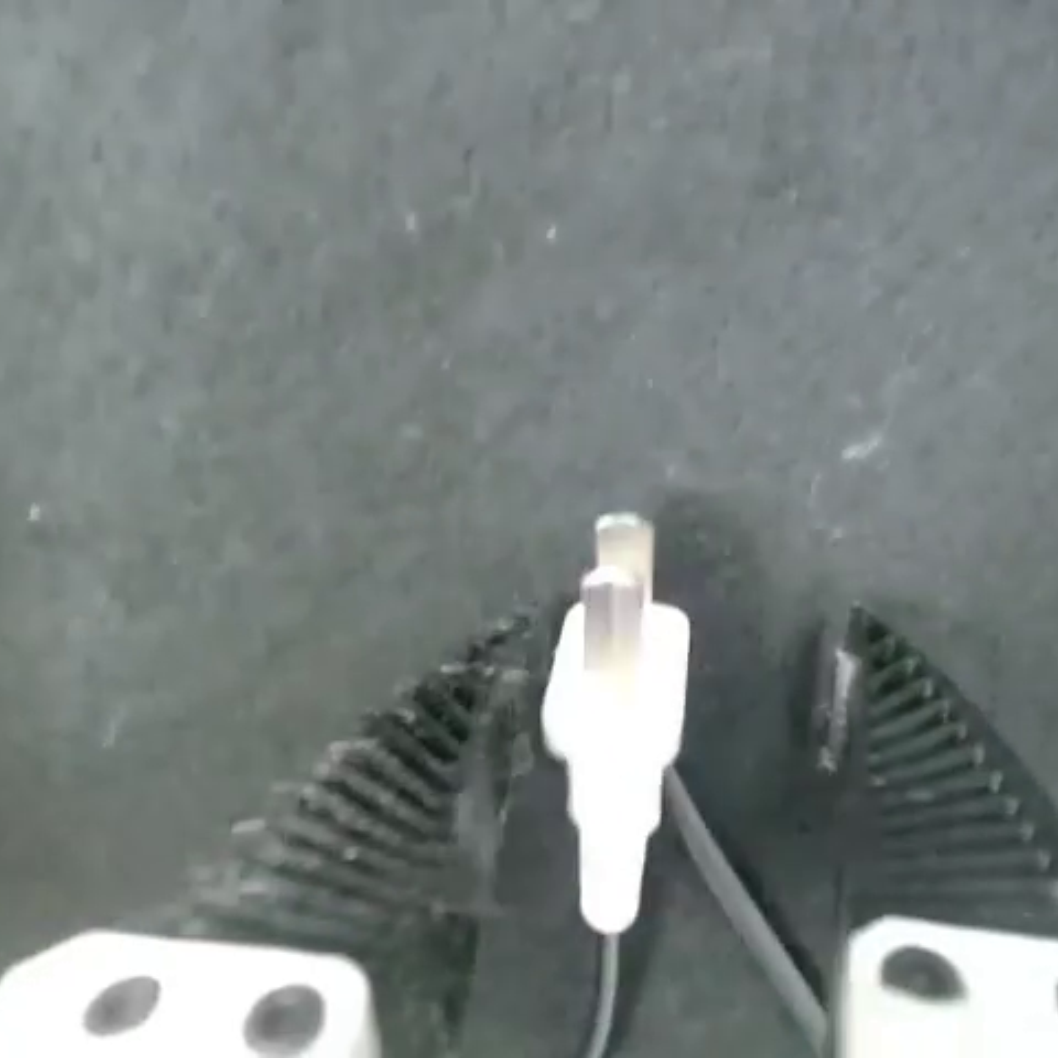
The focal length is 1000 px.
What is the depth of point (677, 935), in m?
0.141
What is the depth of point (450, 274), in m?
0.112
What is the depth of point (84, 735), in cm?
13.2
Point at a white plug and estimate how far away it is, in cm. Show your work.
Location: (613, 710)
Edges: (543, 706), (680, 739)
Span in the image = √((680 − 543)² + (739 − 706)²) = 141 px
Real span ≈ 1.6 cm
Distance from the camera = focal length × real span ÷ span in the image = 1000 × 1.6 ÷ 141 = 11.3 cm
